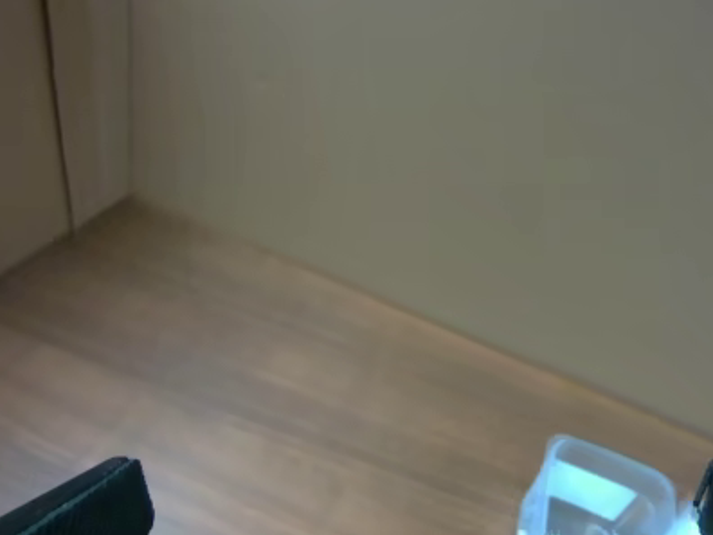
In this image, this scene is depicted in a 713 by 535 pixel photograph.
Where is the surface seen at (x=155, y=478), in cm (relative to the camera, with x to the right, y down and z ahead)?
(-18.6, 19.8, 57.0)

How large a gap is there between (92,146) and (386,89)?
1.259ft

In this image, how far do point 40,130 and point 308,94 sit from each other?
295 millimetres

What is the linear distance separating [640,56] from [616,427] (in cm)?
45.8

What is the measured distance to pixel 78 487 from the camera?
0.08 metres

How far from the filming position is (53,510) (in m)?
0.08

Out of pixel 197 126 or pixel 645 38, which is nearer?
pixel 645 38

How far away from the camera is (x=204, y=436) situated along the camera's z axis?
0.61 m

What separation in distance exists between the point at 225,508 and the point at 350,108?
0.44 metres

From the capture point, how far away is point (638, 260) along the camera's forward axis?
2.087 ft

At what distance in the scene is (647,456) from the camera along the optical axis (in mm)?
690

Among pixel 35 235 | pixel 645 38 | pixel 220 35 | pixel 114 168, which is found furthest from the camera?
pixel 114 168

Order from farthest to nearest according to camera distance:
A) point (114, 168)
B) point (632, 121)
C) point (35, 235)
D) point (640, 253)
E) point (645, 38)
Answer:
point (114, 168) > point (35, 235) > point (640, 253) > point (632, 121) > point (645, 38)

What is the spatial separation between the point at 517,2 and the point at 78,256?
1.987 ft

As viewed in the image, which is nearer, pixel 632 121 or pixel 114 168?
pixel 632 121

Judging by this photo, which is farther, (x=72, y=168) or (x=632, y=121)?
(x=72, y=168)

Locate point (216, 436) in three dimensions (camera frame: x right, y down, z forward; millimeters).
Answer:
(-141, 174, 617)

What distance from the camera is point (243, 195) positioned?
81.1 cm

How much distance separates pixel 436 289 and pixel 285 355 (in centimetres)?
21.4

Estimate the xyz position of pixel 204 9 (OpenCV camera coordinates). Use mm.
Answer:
(-167, -288, 682)

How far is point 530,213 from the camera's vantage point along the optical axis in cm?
65.9

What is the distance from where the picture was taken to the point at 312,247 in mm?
817

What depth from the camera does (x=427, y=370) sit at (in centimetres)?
74.1
